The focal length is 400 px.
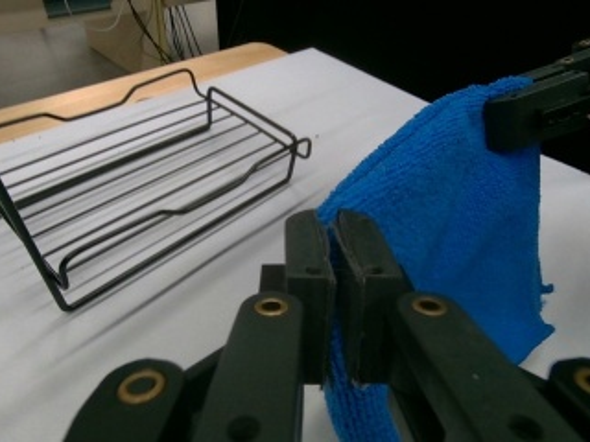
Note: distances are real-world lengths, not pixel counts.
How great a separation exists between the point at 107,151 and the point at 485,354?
1.179ft

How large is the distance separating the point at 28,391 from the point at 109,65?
1876mm

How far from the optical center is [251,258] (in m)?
0.280

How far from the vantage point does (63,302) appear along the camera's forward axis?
8.77 inches

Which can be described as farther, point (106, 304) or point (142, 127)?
point (142, 127)

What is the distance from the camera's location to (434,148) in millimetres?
152

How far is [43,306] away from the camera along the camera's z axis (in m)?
0.232

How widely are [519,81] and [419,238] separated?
0.084m

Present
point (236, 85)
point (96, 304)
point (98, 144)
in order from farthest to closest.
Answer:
point (236, 85), point (98, 144), point (96, 304)

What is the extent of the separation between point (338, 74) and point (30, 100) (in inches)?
56.92

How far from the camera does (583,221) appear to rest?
0.357 m

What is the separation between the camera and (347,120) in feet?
1.442

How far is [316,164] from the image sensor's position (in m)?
0.373

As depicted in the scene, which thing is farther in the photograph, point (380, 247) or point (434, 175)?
point (434, 175)

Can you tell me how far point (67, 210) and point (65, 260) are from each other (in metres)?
0.063

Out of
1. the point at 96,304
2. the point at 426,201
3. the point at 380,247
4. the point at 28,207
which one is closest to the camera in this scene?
the point at 380,247

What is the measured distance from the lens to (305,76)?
1.674ft

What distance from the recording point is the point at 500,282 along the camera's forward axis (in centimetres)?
19.5

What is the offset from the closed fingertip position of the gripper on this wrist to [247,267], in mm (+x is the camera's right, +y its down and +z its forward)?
(-39, 25, 160)

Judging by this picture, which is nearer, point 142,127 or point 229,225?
point 229,225

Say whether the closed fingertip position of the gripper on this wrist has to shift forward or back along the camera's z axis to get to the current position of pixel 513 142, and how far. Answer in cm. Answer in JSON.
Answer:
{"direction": "forward", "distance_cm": 5.7}

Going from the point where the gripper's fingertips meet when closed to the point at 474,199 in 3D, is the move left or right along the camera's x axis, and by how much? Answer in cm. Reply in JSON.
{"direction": "right", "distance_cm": 6.8}

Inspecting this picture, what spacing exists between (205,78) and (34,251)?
1.224 ft

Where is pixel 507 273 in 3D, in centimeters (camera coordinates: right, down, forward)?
(10.3, 2.5, 19.5)

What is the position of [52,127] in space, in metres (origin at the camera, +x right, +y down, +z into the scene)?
(-0.240, -0.092, 0.389)

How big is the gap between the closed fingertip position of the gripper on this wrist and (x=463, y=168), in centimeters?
8.4

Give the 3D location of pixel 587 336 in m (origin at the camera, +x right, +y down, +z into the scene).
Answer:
(0.193, 0.076, 0.267)
